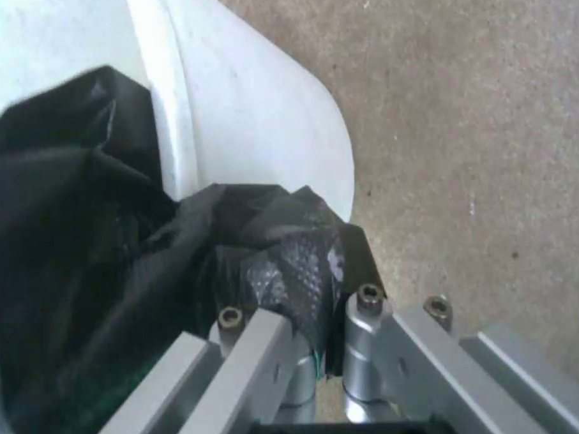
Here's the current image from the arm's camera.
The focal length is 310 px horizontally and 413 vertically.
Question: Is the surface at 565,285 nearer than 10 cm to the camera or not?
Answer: nope

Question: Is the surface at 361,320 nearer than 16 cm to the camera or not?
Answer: yep

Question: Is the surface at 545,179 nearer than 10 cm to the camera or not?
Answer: nope

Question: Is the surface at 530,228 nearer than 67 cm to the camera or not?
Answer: yep

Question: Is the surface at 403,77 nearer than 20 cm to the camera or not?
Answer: nope

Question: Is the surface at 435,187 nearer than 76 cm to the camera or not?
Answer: yep

